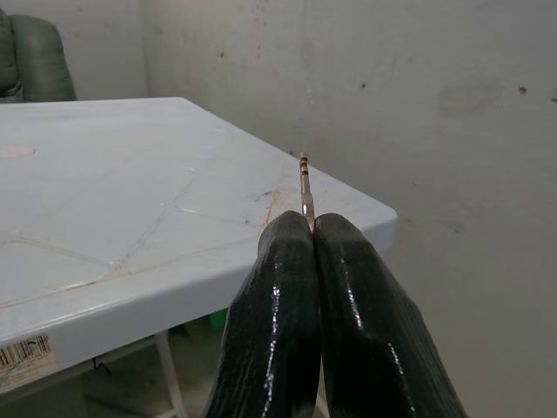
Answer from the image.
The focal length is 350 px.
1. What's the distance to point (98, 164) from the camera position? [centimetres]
48.8
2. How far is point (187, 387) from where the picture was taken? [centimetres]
87.9
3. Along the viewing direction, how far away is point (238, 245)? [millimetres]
326
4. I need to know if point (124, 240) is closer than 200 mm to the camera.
no
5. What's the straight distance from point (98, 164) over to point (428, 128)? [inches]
18.3
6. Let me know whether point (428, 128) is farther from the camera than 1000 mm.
no
